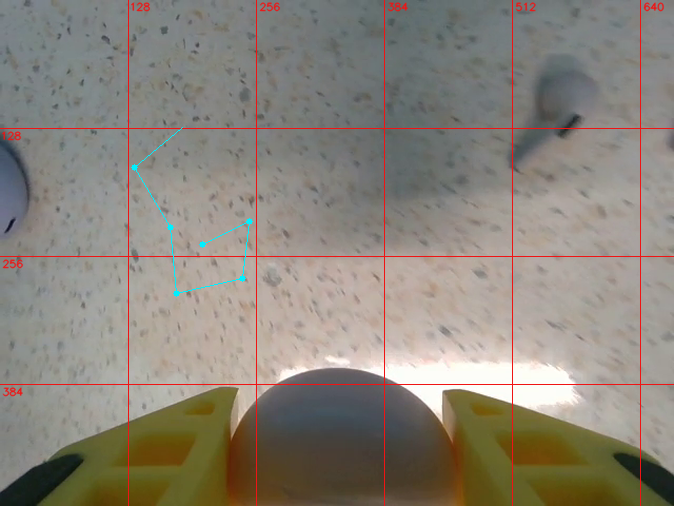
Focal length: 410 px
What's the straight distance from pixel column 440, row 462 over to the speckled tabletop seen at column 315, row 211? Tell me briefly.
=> Approximately 10.3 centimeters.
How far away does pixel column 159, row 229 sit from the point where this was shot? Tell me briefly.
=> Roughly 17.6 centimeters.
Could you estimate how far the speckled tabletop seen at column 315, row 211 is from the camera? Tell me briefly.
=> It's roughly 15.9 centimeters from the lens.
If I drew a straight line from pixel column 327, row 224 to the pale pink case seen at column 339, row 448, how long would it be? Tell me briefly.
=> Roughly 9.7 centimeters in a straight line.
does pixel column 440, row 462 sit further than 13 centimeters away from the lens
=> No.
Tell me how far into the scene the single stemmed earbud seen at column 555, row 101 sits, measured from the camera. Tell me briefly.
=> Looks like 13.1 centimeters.
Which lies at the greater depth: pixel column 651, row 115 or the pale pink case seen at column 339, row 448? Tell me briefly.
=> Pixel column 651, row 115 lies farther out.
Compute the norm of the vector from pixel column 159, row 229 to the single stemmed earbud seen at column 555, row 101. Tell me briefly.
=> I'd say 15.7 centimeters.
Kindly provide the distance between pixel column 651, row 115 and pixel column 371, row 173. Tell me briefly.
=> 9.1 centimeters
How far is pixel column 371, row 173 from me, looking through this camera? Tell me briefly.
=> 15.2 centimeters.
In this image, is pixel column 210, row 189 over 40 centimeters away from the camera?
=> No.
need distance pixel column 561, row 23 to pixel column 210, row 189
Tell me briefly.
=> It's about 13.5 centimeters.
